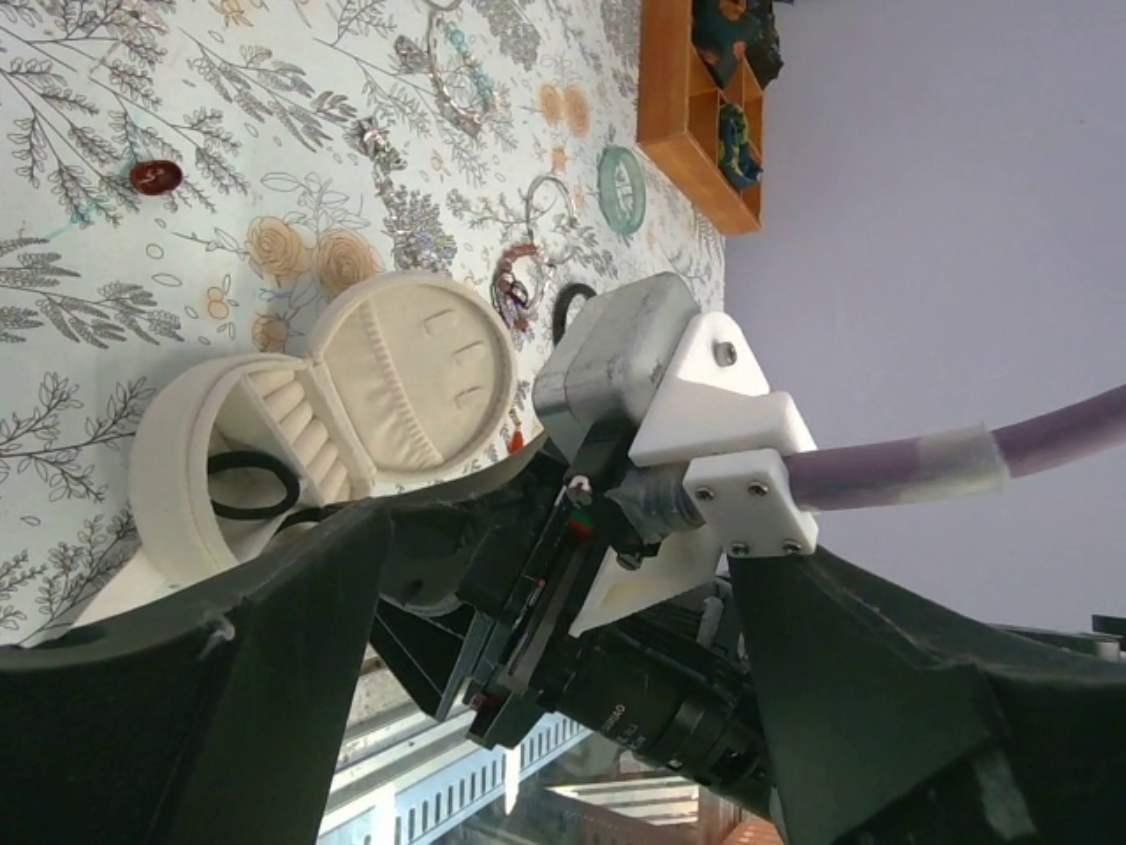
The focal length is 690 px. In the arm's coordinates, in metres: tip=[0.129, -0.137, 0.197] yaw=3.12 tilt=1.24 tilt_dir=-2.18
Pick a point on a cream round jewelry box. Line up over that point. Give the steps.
Cream round jewelry box: at (400, 391)
Where the gripper would land: (549, 517)
Gap right in the image ≈ 0.108 m, after correcting for the viewing angle (in raw pixels, the point is left of the landing spot)
Gap up in the image ≈ 0.042 m
Image right, in the arm's axes = (cos(yaw), sin(yaw)) = (cos(3.12), sin(3.12)) = (-1.000, 0.022)
Image up, in the arm's axes = (-sin(yaw), cos(yaw)) = (-0.022, -1.000)
Move = gap right × image right + gap up × image up = 0.108 × (-1.000, 0.022) + 0.042 × (-0.022, -1.000) = (-0.109, -0.040) m
Goal = tip + move = (0.129, -0.137) + (-0.109, -0.040) = (0.020, -0.177) m
Distance to move = √((-0.109)² + (-0.040)²) = 0.116 m
Already lined up (within 0.02 m)? 0.116 ≥ 0.02, so no
